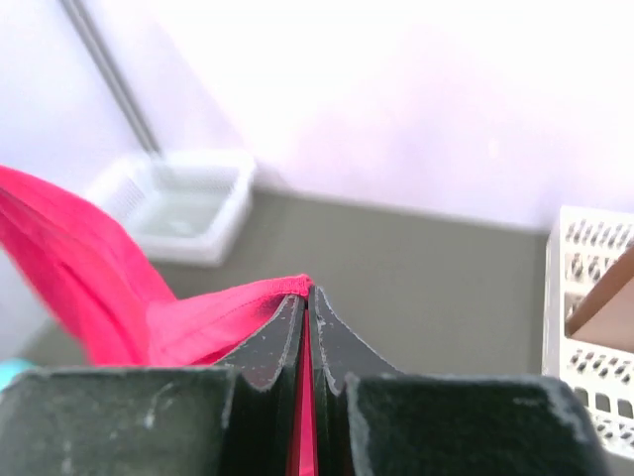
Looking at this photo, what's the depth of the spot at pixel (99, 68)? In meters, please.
Along the camera's viewing axis, the spot at pixel (99, 68) is 0.81 meters out.
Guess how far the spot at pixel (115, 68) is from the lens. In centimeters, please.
The spot at pixel (115, 68) sits 83 centimeters from the camera.
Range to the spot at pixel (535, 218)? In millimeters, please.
The estimated depth of the spot at pixel (535, 218) from the camera is 681 millimeters.
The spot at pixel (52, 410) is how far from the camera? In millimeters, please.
The spot at pixel (52, 410) appears at a camera distance of 31 millimeters.
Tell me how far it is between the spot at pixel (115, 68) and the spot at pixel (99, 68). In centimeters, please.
Going straight from the spot at pixel (115, 68) to the spot at pixel (99, 68) covers 3 centimeters.
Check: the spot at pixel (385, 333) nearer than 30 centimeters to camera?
No
